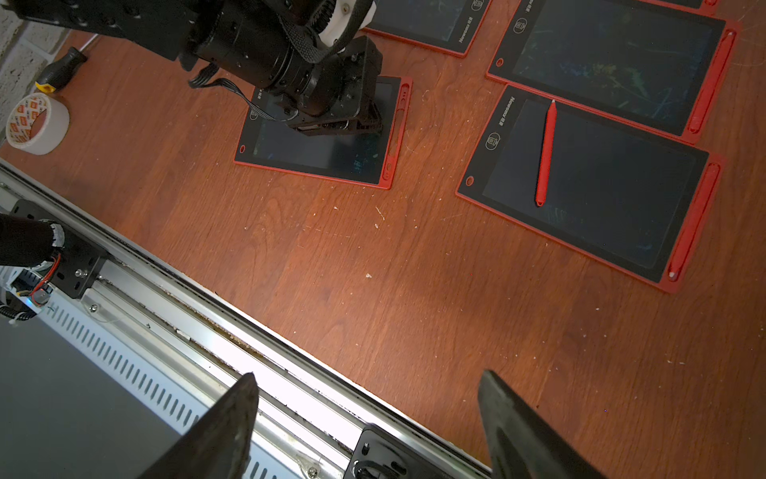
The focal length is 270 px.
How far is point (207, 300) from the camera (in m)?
0.339
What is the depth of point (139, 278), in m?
0.360
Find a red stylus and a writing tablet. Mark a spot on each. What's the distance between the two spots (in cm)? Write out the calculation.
Red stylus: pixel (551, 108), depth ≈ 30.3 cm
Writing tablet: pixel (432, 24), depth ≈ 34.3 cm
Offset across the image ≈ 17.4 cm
Depth offset = 34.3 − 30.3 = 4.0 cm
Total distance = √(offset across the image² + depth offset²) = √(17.4² + 4.0²) = 17.9 cm
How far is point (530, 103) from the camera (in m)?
0.308
